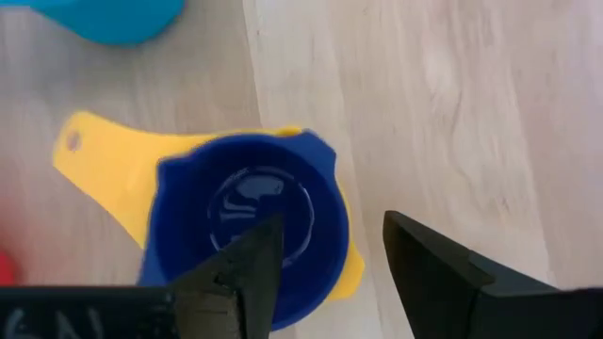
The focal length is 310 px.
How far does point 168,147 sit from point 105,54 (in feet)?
0.221

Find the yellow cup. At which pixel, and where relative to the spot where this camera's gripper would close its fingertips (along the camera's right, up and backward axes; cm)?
(104, 162), offset (-11.8, 2.4, -5.6)

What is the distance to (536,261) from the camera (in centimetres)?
15.8

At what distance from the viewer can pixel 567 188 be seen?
0.522 feet

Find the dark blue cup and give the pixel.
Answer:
[247,226]

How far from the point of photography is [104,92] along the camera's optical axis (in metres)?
0.170

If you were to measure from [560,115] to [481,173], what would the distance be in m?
0.052

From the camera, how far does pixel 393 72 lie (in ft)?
0.544

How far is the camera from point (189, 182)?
0.434ft

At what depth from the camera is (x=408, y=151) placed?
0.163 meters

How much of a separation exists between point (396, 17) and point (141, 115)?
15.0 centimetres

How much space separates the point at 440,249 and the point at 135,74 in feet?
0.575

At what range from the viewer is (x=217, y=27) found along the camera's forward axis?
17.0cm

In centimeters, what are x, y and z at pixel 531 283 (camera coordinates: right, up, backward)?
(4.4, -2.1, -5.8)

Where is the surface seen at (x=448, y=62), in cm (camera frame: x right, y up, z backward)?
(7.9, 5.9, -16.5)

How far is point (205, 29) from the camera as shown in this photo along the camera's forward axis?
17.0 centimetres
